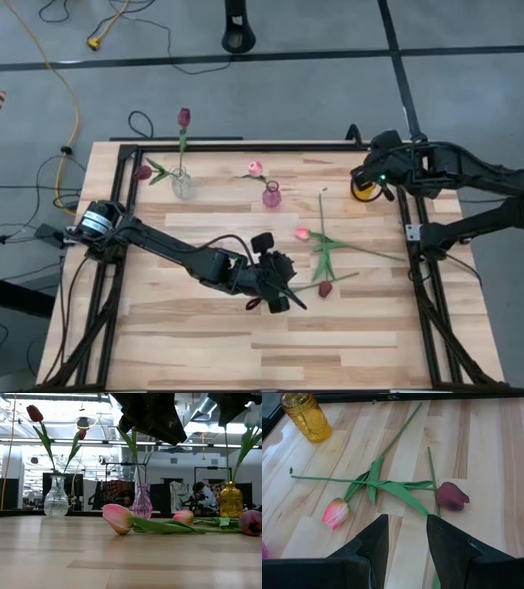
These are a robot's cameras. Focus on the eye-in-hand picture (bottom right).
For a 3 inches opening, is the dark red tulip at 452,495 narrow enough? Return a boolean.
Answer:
true
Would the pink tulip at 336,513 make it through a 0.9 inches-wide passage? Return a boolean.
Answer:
false
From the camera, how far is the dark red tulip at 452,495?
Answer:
It's about 9.6 inches away.
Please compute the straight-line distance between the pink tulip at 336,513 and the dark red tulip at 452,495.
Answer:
Just about 6.6 inches.
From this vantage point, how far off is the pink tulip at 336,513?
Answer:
10.3 inches from the camera.
